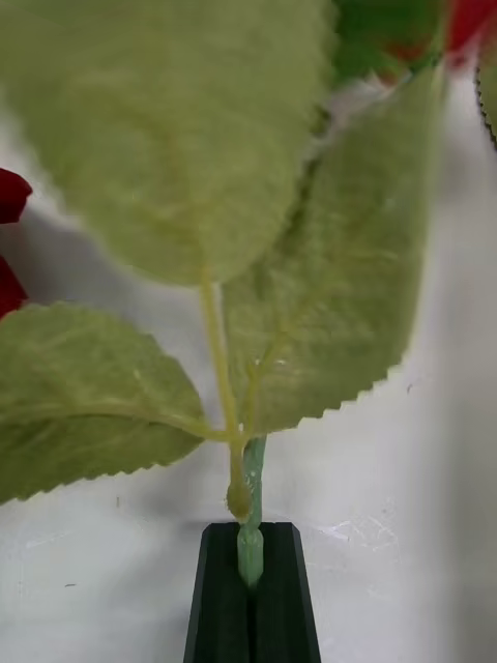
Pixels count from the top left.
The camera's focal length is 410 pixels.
**Question:** Range to the spot at (461,382) in millimeters?
**Answer:** About 110 millimeters.

**Question:** Is the spot at (50,573) in excess of 200 millimeters from the lens? True or false?
**Answer:** False.

**Question:** How far do you reckon the spot at (50,573) is from the spot at (475,472) in millimeters?
**Answer:** About 112 millimeters.

